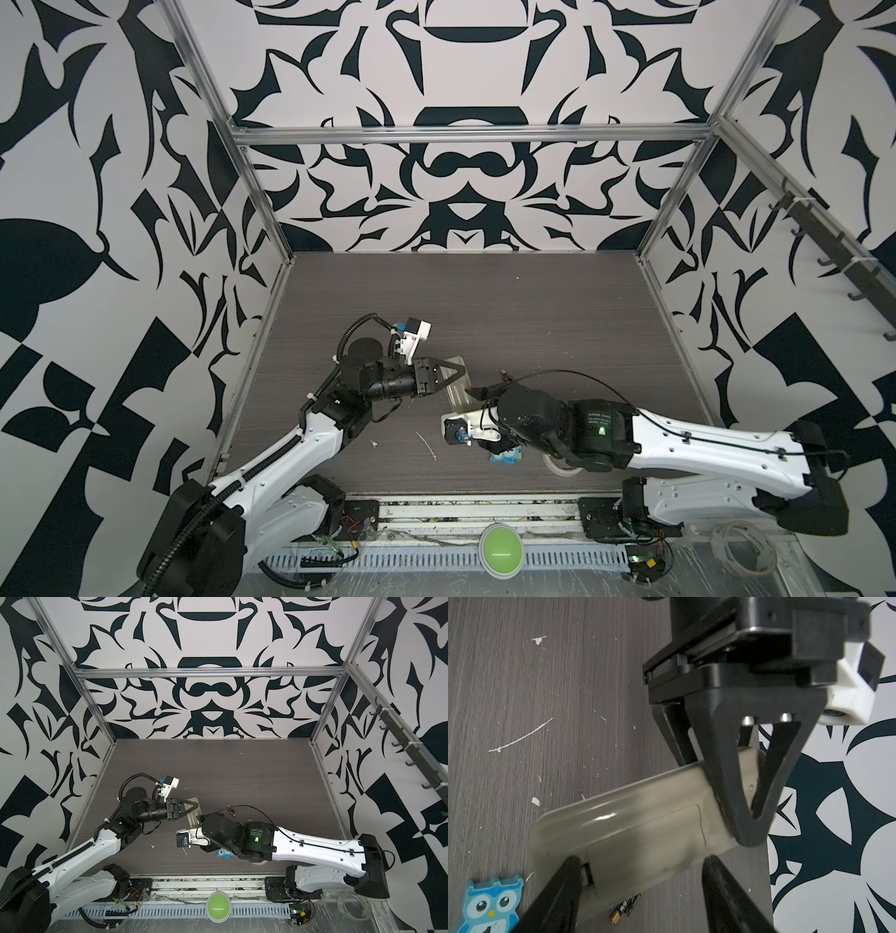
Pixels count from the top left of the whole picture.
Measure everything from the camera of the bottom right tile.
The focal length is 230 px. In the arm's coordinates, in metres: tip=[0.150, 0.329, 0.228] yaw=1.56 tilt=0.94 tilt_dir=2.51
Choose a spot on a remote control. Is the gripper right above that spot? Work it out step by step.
Remote control: pixel (642, 818)
Where the gripper would land: (628, 862)
Gap right in the image: about 0.005 m
Gap up in the image: about 0.017 m
Image right, in the arm's axes = (cos(yaw), sin(yaw)) = (cos(1.56), sin(1.56)) = (0.011, 1.000)
Image up, in the arm's axes = (-sin(yaw), cos(yaw)) = (-1.000, 0.011)
Move = gap right * image right + gap up * image up = 0.005 * (0.011, 1.000) + 0.017 * (-1.000, 0.011) = (-0.017, 0.005) m
Goal = tip + move = (0.150, 0.329) + (-0.017, 0.005) = (0.133, 0.334) m
Length of the move = sqrt((-0.017)^2 + 0.005^2) = 0.018 m
Lined up (within 0.02 m)? 0.018 < 0.02, so yes
